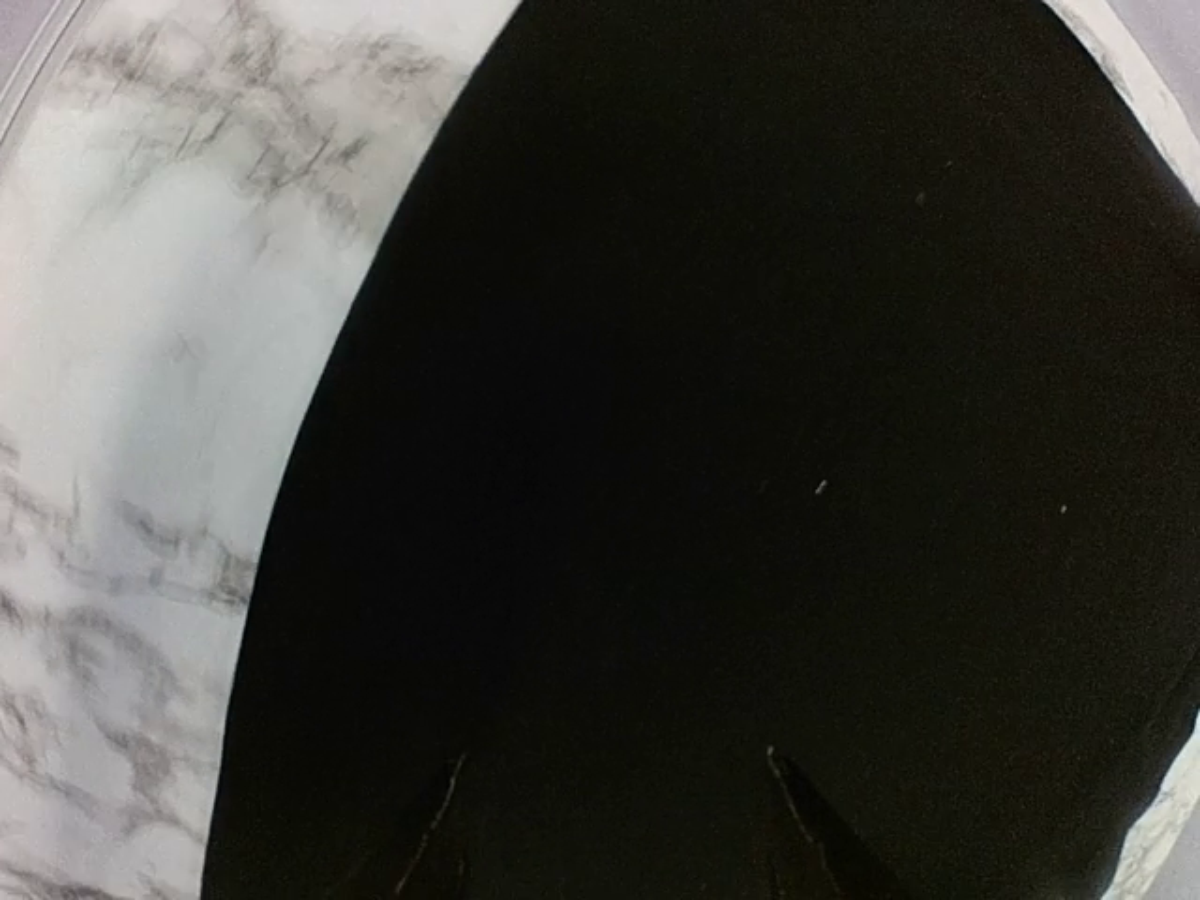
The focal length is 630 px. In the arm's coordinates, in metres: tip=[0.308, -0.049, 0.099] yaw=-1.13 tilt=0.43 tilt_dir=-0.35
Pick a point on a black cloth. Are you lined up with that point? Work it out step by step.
Black cloth: pixel (756, 411)
Where the gripper would land: (520, 606)
Error right in the image ≈ 0.076 m
Error up in the image ≈ 0.054 m
Image right, in the arm's axes = (cos(yaw), sin(yaw)) = (cos(-1.13), sin(-1.13)) = (0.427, -0.904)
Image up, in the arm's axes = (-sin(yaw), cos(yaw)) = (0.904, 0.427)
Move = error right * image right + error up * image up = 0.076 * (0.427, -0.904) + 0.054 * (0.904, 0.427) = (0.081, -0.046) m
Target = tip + move = (0.308, -0.049) + (0.081, -0.046) = (0.389, -0.095) m
Distance to move = sqrt(0.081^2 + (-0.046)^2) = 0.093 m
Lined up (within 0.02 m)? 0.093 >= 0.02, so no
